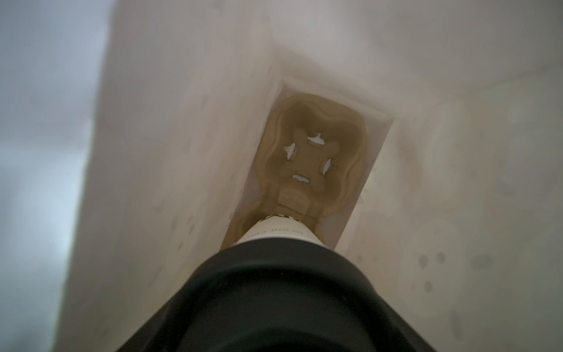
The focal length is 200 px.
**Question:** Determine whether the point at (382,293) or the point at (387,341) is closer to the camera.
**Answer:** the point at (387,341)

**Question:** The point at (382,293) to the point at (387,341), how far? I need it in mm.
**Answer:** roughly 186 mm

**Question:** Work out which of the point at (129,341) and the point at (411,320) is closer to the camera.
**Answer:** the point at (129,341)

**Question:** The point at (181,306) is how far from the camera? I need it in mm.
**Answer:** roughly 71 mm

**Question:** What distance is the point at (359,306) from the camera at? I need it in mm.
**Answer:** roughly 74 mm

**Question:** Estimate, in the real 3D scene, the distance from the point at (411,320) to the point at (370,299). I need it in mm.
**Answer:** roughly 201 mm

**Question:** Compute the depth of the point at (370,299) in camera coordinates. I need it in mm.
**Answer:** roughly 75 mm

